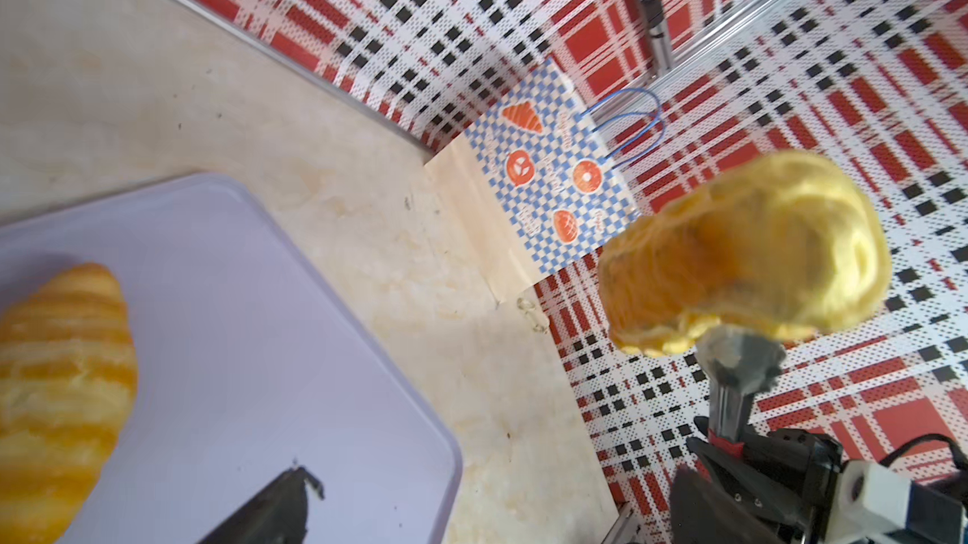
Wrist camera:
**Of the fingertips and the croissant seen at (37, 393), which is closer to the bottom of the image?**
the fingertips

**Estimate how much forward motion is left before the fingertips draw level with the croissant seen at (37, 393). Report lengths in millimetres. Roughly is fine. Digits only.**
79

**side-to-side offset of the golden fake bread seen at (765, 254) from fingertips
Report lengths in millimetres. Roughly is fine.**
93 right

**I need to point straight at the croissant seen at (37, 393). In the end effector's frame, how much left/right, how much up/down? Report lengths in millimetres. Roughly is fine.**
212 left and 40 down

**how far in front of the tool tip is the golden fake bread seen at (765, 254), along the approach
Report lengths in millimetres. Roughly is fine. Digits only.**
53

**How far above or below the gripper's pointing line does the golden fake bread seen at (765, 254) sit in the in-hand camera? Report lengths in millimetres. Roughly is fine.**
37 up

